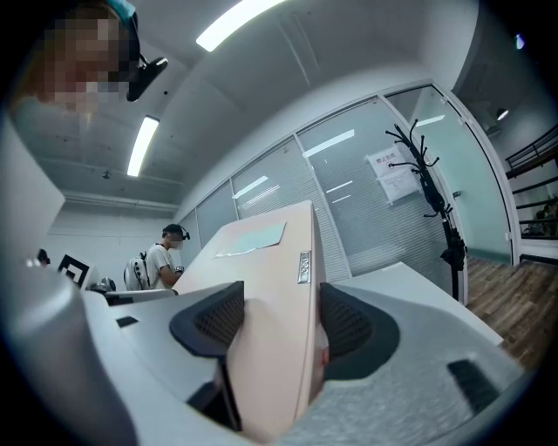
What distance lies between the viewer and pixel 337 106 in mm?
1104

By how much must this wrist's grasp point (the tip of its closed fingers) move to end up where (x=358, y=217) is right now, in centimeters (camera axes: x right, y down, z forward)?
(67.6, -5.2, 90.2)

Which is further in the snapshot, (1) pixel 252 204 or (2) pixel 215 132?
(2) pixel 215 132

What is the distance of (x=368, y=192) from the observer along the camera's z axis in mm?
976

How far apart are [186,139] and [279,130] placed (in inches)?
78.24

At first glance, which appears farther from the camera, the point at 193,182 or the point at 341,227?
the point at 193,182

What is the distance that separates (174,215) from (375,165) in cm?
392.7

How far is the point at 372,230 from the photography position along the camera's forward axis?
94.3 centimetres

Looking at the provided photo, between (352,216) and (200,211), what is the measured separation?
91.44 inches

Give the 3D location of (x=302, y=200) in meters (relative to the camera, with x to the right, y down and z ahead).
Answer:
(0.217, -0.163, 1.271)

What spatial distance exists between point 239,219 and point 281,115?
1477 mm

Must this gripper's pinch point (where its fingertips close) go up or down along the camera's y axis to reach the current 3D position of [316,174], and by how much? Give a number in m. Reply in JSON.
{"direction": "up", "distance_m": 0.469}

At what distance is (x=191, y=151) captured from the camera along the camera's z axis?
7.426ft

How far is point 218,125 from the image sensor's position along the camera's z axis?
201.8cm

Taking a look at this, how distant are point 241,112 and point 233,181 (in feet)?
4.232

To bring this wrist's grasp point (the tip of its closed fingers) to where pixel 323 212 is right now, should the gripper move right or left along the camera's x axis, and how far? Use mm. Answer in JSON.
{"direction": "right", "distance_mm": 410}

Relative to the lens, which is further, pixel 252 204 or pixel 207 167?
pixel 207 167

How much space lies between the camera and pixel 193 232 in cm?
221.7

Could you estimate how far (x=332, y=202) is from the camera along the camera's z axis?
1.124m

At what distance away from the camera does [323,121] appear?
1.199 meters

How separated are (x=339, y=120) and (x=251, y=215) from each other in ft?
4.802

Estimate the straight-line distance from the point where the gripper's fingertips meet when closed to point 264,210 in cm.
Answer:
138.5

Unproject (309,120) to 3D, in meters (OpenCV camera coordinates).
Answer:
(0.335, -1.089, 1.249)

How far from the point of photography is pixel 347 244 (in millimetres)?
1038

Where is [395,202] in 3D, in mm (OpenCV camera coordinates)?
(944, -120, 858)

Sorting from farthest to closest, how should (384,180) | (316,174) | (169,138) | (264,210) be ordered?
(169,138) → (264,210) → (316,174) → (384,180)

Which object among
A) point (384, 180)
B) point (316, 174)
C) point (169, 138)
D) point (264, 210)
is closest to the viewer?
point (384, 180)
